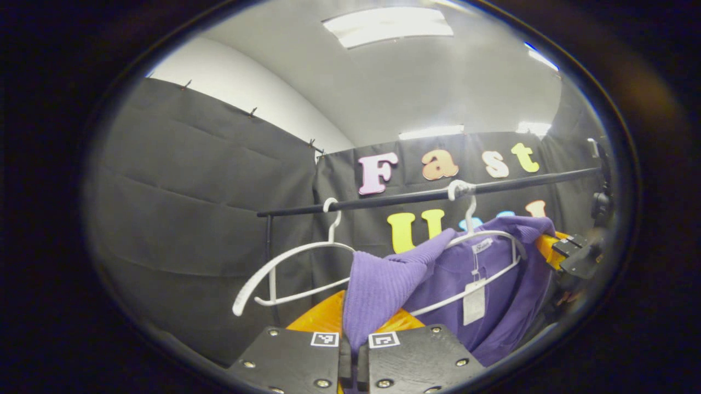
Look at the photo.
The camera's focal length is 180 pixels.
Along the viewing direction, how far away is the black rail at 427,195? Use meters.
0.26 m.
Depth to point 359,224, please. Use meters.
1.05 m.
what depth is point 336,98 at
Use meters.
2.12 m.
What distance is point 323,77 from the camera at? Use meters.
1.70 m.
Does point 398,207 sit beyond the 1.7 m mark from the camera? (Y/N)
N.
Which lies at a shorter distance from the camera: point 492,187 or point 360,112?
Point 492,187.
